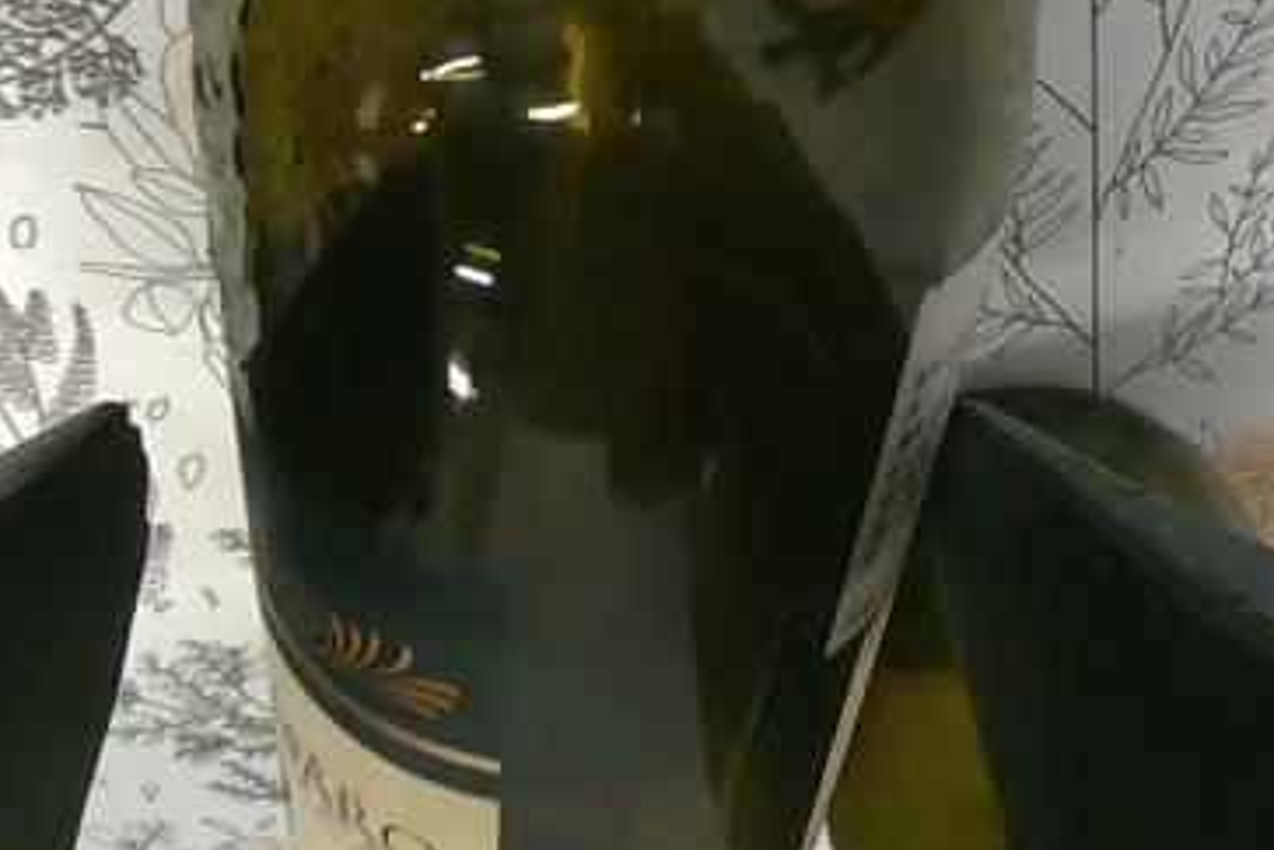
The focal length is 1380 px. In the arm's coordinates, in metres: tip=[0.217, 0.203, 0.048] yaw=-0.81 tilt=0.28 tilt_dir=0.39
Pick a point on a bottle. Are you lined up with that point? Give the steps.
Bottle: at (617, 12)
Going straight down, the gripper lands at: (525, 441)
Offset right in the image ≈ 0.003 m
Offset up in the image ≈ 0.066 m
Image right, in the arm's axes = (cos(yaw), sin(yaw)) = (cos(-0.81), sin(-0.81)) = (0.689, -0.724)
Image up, in the arm's axes = (-sin(yaw), cos(yaw)) = (0.724, 0.689)
Move = offset right · image right + offset up · image up = 0.003 · (0.689, -0.724) + 0.066 · (0.724, 0.689) = (0.050, 0.043) m
New position = tip + move = (0.217, 0.203) + (0.050, 0.043) = (0.267, 0.246) m
Length of the move = √(0.050² + 0.043²) = 0.066 m
Lined up (within 0.02 m)? 0.066 ≥ 0.02, so no
